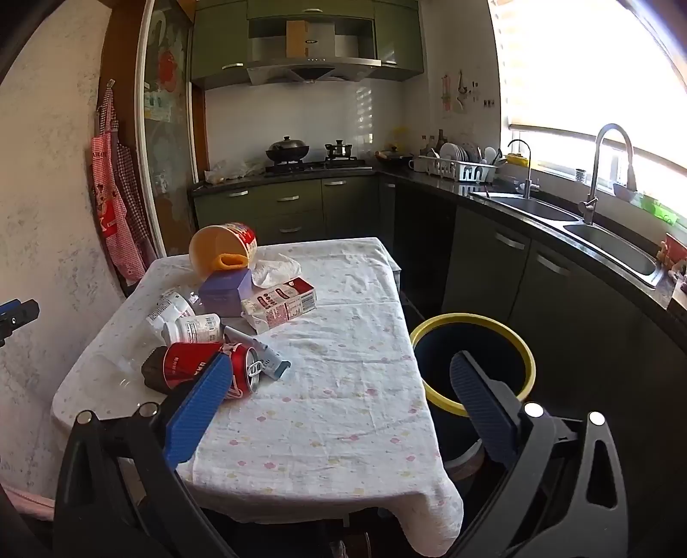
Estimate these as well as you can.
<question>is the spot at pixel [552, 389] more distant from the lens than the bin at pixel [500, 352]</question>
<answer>yep</answer>
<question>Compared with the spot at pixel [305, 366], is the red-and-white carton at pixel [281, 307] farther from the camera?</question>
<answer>yep</answer>
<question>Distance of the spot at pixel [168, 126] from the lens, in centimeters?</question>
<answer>109.1</answer>
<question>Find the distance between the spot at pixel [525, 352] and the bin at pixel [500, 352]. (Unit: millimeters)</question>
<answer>64</answer>
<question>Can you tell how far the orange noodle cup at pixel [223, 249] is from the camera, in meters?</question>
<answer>0.472</answer>
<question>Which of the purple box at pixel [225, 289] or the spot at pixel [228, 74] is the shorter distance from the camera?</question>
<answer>purple box at pixel [225, 289]</answer>
